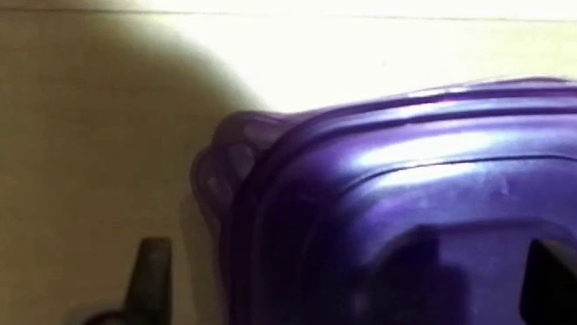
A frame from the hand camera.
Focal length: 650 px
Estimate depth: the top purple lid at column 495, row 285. 22.1 cm.
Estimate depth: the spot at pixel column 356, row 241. 20.8 cm.
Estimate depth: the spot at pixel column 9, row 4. 20.5 cm.
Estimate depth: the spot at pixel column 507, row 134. 21.3 cm.
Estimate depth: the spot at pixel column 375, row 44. 23.8 cm.
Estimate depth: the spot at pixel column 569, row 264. 14.7 cm.
